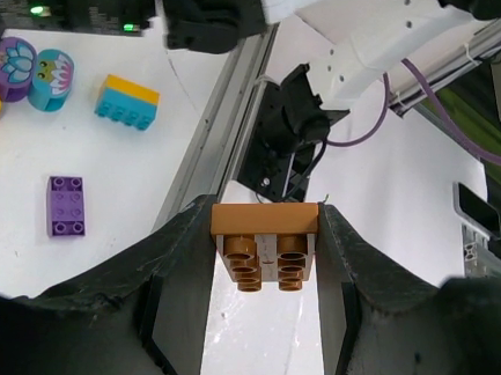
**Want the teal printed brick seen at column 50, row 81 farther from the image centre? Push it from which side, left or right?
(A) left
(B) right**
(B) right

**If this picture were rotated 180 degrees, would the teal printed brick seen at column 50, row 81 end up to the right or left of the orange-brown brick seen at column 266, row 244?
(A) right
(B) left**
(A) right

**For which would a laser rangefinder at the camera measure a longer light flight time: the orange-brown brick seen at column 266, row 244 or the purple flower-printed brick seen at column 13, row 67?
(A) the orange-brown brick
(B) the purple flower-printed brick**
(B) the purple flower-printed brick

**After an up-down flip of the picture, where would the purple flower-printed brick seen at column 13, row 67 sit relative to the orange-brown brick seen at column 266, row 244: left or right?
(A) left
(B) right**
(A) left

